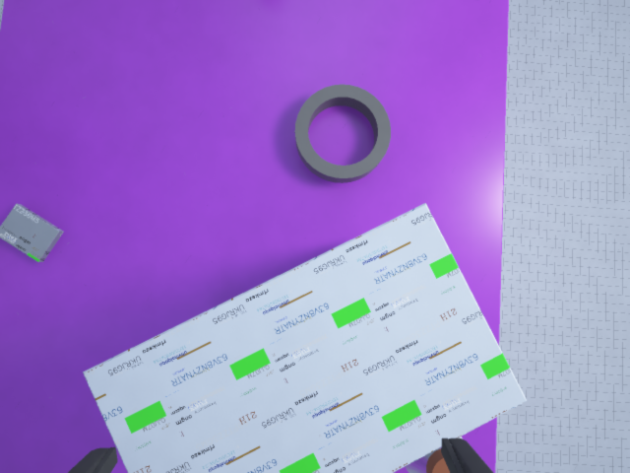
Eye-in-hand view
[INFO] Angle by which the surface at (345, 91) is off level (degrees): 0°
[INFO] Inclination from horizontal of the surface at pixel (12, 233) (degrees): 0°
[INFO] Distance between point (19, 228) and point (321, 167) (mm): 331 millimetres
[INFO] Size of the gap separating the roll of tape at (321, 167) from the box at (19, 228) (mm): 272 millimetres
